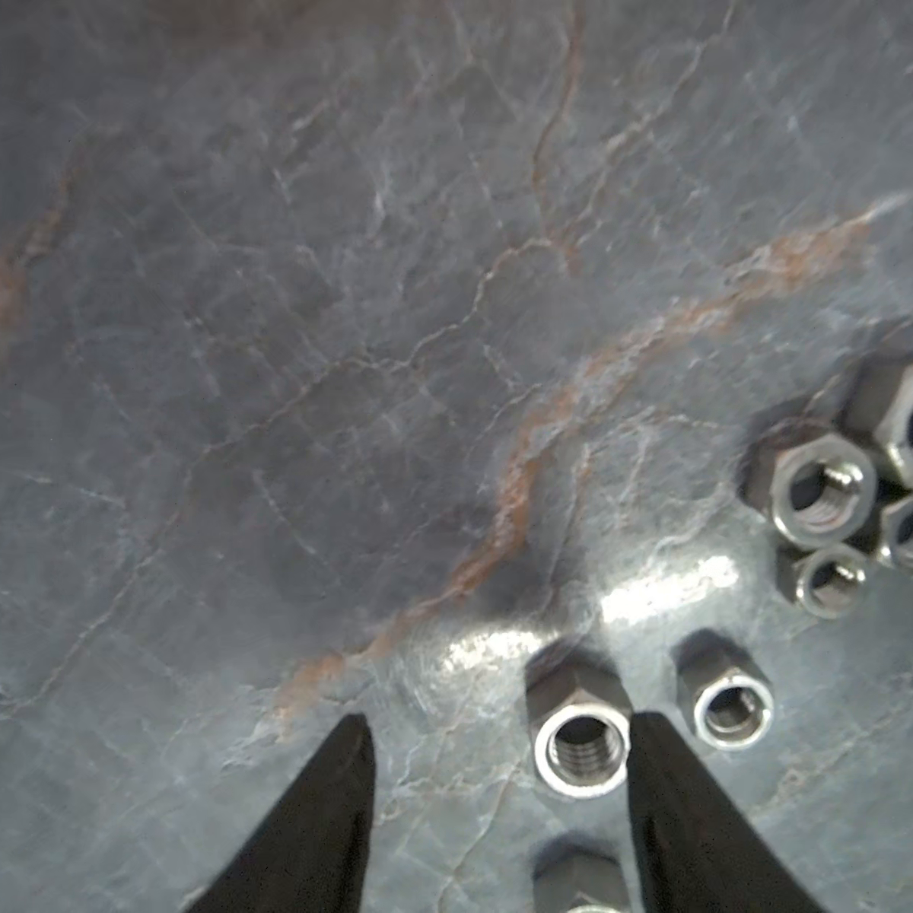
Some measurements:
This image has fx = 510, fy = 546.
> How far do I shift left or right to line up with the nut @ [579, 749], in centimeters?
Right 2.0 centimeters.
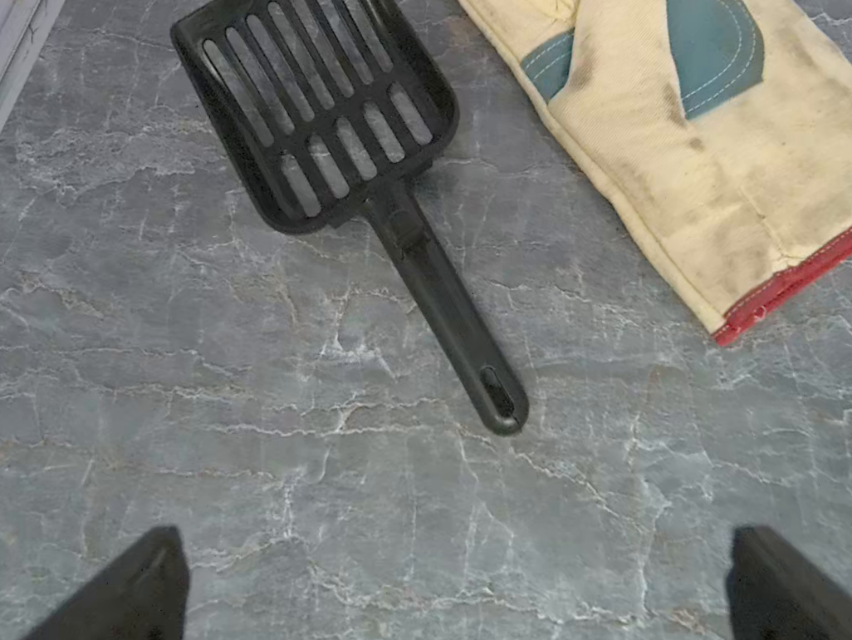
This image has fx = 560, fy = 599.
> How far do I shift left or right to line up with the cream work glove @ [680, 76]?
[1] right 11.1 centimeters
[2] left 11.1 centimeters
[1] right 11.1 centimeters
